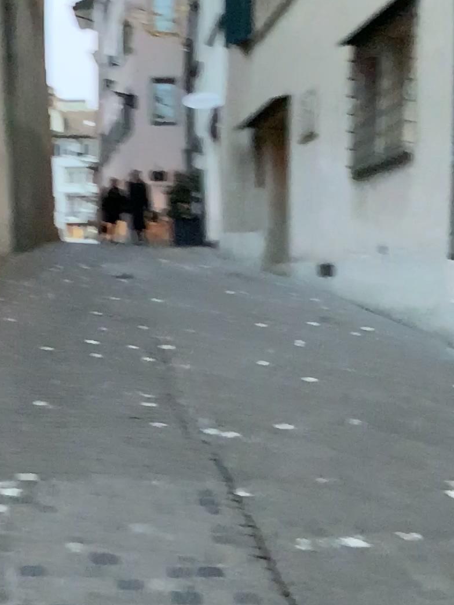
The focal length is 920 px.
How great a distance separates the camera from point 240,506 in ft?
13.6

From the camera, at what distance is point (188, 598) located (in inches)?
127

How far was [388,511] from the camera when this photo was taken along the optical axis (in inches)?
163

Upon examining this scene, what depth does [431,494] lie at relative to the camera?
4.36 metres

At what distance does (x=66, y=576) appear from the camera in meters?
3.30
